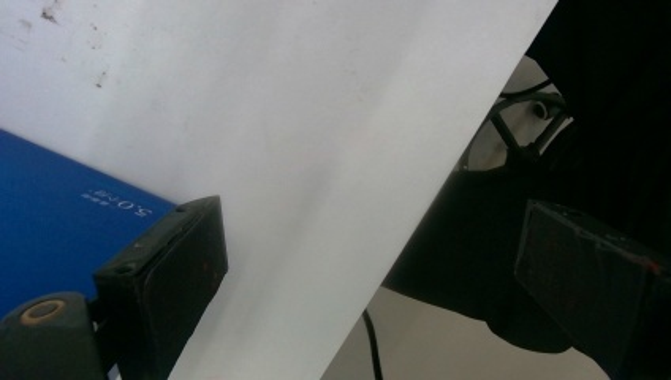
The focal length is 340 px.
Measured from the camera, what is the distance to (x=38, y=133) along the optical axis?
8.03 inches

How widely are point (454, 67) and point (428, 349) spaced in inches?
39.61

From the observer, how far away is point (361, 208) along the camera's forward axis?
0.775 ft

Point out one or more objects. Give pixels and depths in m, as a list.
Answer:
- blue box (56, 214): 0.159 m

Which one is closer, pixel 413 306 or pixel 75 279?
pixel 75 279

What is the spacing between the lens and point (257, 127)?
0.216 meters

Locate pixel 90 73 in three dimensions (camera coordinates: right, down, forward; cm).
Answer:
(-14.2, -6.8, 19.8)

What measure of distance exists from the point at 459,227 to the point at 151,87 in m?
0.298

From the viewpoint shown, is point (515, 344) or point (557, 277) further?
point (515, 344)

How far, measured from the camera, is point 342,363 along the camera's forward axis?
1.059 meters

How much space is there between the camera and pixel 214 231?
87 mm

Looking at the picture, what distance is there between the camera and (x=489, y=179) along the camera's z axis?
366 mm

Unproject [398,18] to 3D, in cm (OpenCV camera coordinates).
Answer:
(3.8, -10.3, 20.5)

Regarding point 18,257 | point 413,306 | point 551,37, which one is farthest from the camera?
point 413,306

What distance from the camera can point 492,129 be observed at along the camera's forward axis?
85.0 cm

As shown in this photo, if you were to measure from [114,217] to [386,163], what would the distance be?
0.530 ft

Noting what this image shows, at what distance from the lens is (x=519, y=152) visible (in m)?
0.759

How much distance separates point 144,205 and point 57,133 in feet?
0.226
